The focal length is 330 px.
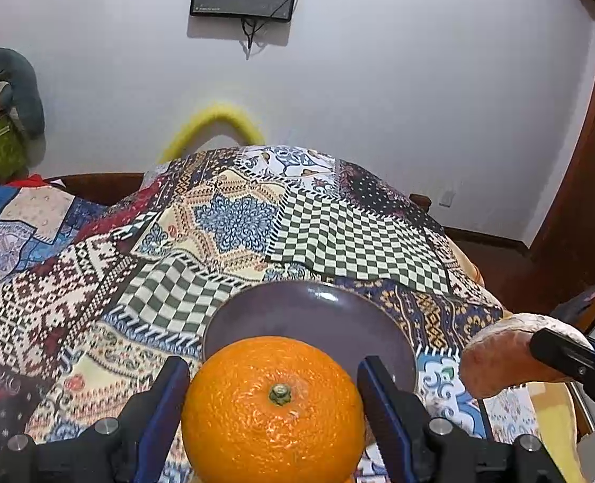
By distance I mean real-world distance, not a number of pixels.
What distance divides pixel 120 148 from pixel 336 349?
141.3cm

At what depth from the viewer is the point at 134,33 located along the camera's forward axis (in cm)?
102.2

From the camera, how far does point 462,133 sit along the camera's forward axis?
1.477 meters

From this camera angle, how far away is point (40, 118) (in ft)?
3.456

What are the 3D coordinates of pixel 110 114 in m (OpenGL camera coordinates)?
(-0.805, 0.589, -1.195)

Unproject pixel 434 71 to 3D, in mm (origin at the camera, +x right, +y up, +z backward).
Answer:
(644, 810, -1285)

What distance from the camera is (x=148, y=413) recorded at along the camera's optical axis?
0.073 m

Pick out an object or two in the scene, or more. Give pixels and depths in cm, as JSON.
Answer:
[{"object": "patchwork cloth", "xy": [73, 276], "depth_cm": 28.3}]

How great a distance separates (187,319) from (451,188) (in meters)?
1.727

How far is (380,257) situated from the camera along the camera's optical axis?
45.6 cm

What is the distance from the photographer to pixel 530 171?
5.401 feet

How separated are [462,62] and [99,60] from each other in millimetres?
1634

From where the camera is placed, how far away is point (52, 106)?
1.088m

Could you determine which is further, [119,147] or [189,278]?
[119,147]

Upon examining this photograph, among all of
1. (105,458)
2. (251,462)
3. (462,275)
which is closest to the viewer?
(105,458)

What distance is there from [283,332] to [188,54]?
1276 millimetres

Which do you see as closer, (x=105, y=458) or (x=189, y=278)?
(x=105, y=458)

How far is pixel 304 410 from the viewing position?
3.31 inches
